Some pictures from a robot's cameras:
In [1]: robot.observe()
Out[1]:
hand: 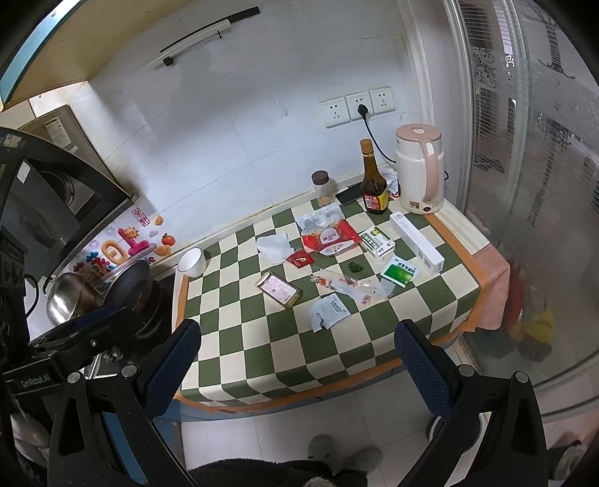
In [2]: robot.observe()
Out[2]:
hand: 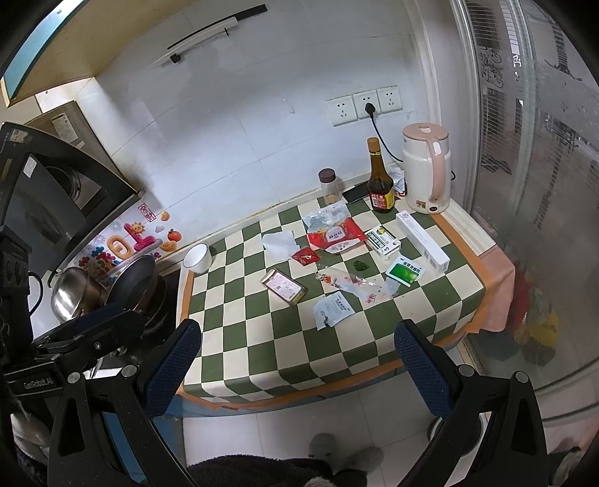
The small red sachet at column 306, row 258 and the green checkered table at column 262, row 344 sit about 10.3 inches from each other.
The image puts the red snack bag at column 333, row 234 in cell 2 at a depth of 25.6 inches.
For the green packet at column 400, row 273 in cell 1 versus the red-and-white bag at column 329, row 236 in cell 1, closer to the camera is the green packet.
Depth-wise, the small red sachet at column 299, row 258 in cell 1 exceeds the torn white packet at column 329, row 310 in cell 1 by 5.1 inches.
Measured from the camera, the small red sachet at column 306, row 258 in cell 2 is 25.1 inches away.
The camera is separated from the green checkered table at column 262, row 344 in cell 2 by 20.1 inches.
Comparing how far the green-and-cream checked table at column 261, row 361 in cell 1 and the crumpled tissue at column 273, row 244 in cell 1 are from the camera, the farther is the crumpled tissue.
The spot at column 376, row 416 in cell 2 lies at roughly 33.6 inches from the camera.
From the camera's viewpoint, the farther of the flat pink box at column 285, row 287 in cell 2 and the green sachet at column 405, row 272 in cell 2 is the flat pink box.
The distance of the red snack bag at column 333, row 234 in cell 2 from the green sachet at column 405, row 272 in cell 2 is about 9.1 inches.
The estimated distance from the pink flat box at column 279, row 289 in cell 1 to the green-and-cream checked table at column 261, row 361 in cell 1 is 7.5 inches.
